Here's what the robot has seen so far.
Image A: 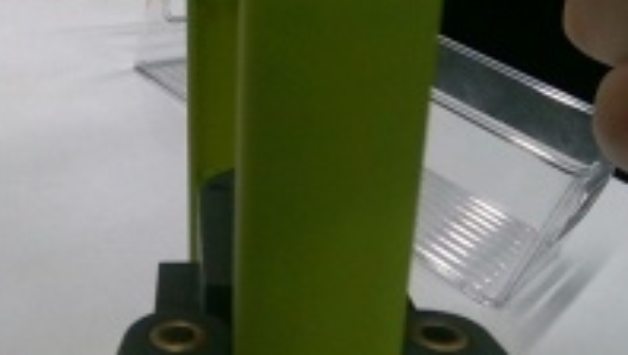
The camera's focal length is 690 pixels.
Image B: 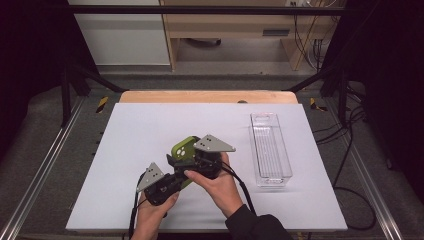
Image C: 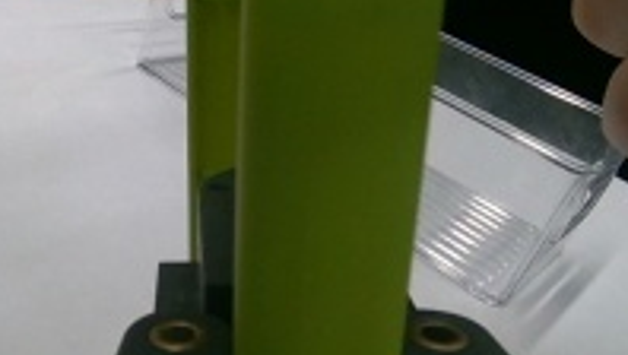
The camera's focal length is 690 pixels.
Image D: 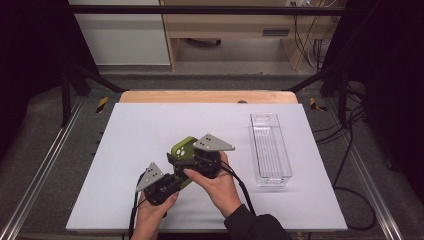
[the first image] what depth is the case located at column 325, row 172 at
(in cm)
Approximately 6.0 cm.
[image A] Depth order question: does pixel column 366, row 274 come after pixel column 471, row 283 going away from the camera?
no
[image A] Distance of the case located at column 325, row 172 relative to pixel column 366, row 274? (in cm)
It's about 1.1 cm.
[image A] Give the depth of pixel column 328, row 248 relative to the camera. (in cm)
Somewhere near 6.3 cm.
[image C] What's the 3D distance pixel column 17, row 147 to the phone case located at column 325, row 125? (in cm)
26.7 cm
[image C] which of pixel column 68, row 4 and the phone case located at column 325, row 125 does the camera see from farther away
Pixel column 68, row 4, I'd say.
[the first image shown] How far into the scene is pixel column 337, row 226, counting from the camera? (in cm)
6.2 cm or so.
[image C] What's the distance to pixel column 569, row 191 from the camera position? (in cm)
Maybe 31.6 cm.
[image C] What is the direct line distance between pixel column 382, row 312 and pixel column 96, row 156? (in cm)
About 26.5 cm.
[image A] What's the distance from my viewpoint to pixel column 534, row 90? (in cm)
Somewhere near 37.6 cm.
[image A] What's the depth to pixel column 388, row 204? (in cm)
That's 6.3 cm.
